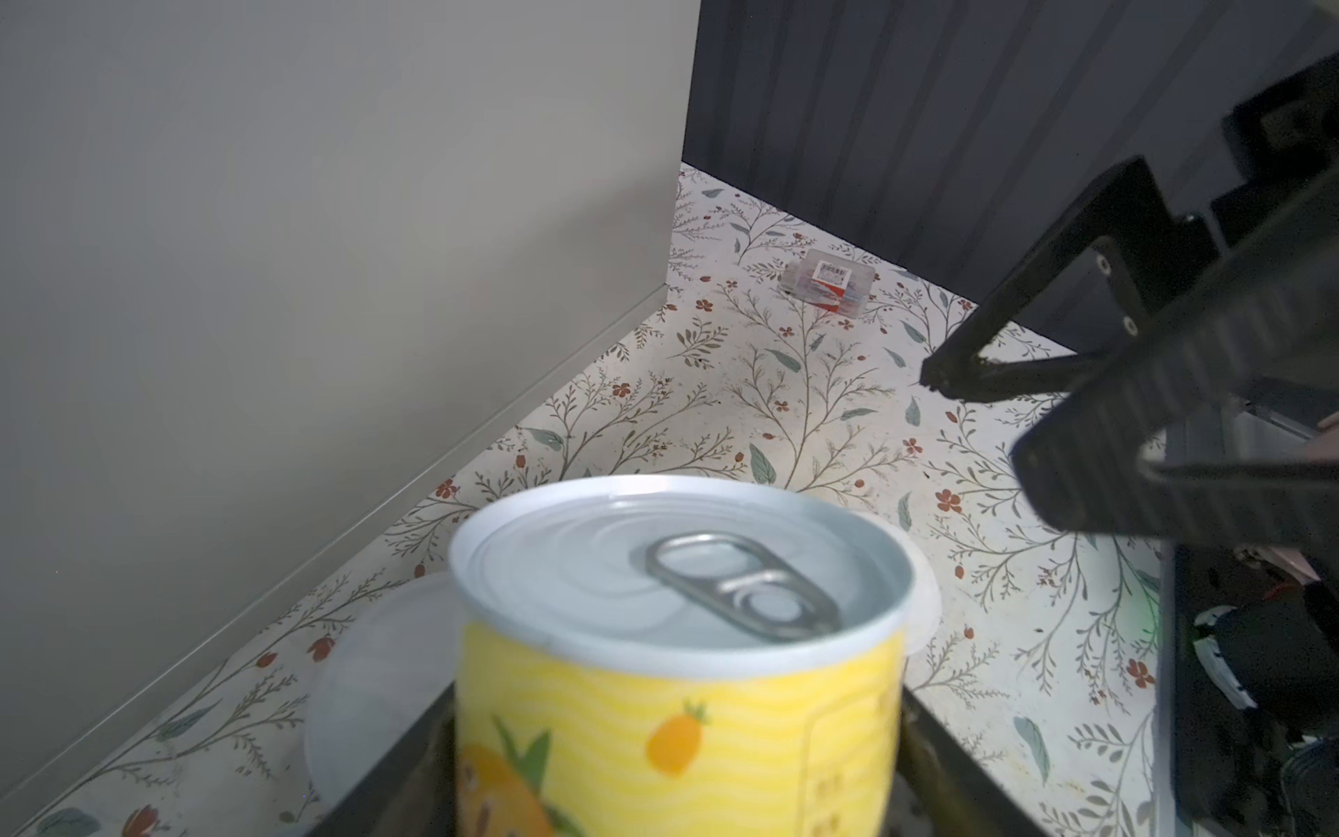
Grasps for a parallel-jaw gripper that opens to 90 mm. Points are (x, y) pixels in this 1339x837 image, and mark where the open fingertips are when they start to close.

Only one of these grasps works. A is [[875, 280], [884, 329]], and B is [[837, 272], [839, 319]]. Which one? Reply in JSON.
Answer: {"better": "B", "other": "slips"}

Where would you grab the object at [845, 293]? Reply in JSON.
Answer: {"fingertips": [[789, 276], [868, 304]]}

